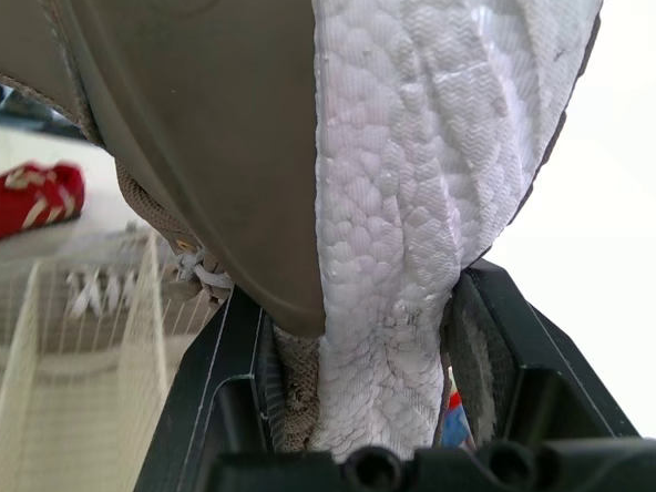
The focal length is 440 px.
Estimate the true distance between the point at column 206, row 183 and the point at column 287, row 407. I need it in inches. Tell me briefly.
approx 1.9 in

I'd like the distance from the camera to the point at column 463, row 124. I need it in inches. Tell me briefly.
It's about 2.4 in away.

Please tell me the depth of the point at column 287, row 407 as seen from the camera. I need it in inches. Tell me briefly.
The depth is 3.4 in.

Which one is more in the foreground, the point at column 65, row 216 or the point at column 89, row 100? Tell me briefly.
The point at column 89, row 100, it seems.

Distance, the point at column 463, row 124 to the point at column 89, row 100 (inches)? Tell me briefly.
~2.3 in

